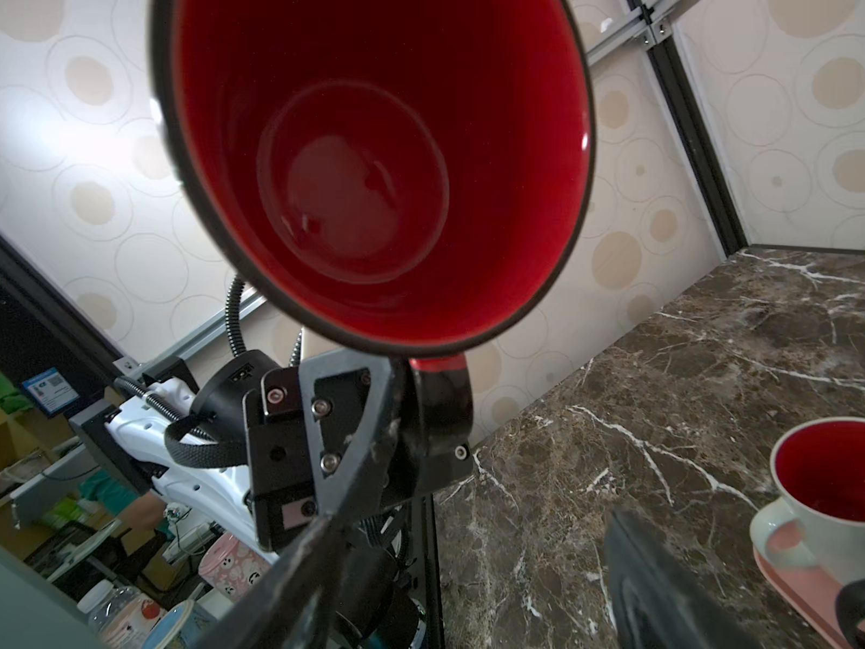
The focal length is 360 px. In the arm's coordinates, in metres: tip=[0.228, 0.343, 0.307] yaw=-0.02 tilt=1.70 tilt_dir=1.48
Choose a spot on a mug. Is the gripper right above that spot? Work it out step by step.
Mug: pixel (861, 478)
Spot straight below the gripper: below the picture
Error right in the picture ≈ 0.192 m
Error up in the picture ≈ 0.145 m
Picture right, in the arm's axes = (cos(yaw), sin(yaw)) = (cos(-0.02), sin(-0.02)) = (1.000, -0.020)
Picture up, in the arm's axes = (-sin(yaw), cos(yaw)) = (0.020, 1.000)
Move = error right · picture right + error up · picture up = 0.192 · (1.000, -0.020) + 0.145 · (0.020, 1.000) = (0.195, 0.141) m
Target = tip + move = (0.228, 0.343) + (0.195, 0.141) = (0.423, 0.484) m
Distance to move = √(0.195² + 0.141²) = 0.241 m
Lined up (within 0.02 m)? 0.241 ≥ 0.02, so no
